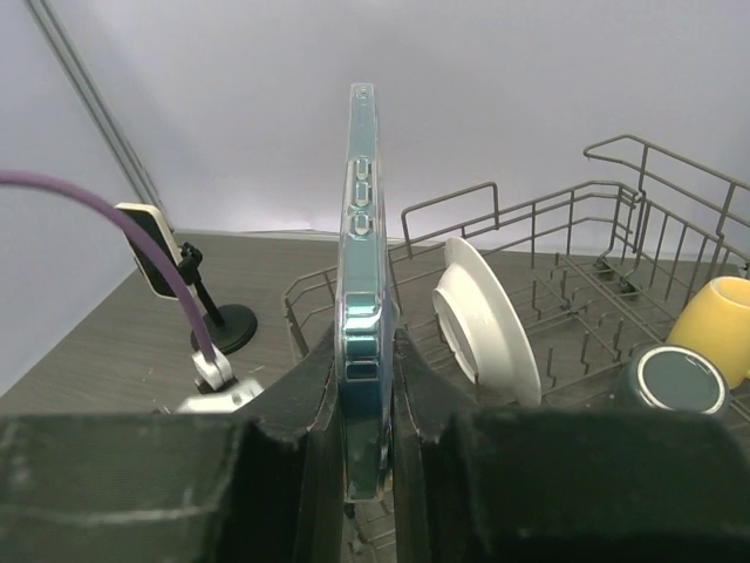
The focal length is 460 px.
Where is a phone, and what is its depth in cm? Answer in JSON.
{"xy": [366, 310], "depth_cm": 9.2}
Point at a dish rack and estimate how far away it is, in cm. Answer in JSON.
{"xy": [598, 263], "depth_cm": 71.7}
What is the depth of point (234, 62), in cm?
78.4
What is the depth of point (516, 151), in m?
0.732
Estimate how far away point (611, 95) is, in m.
0.634
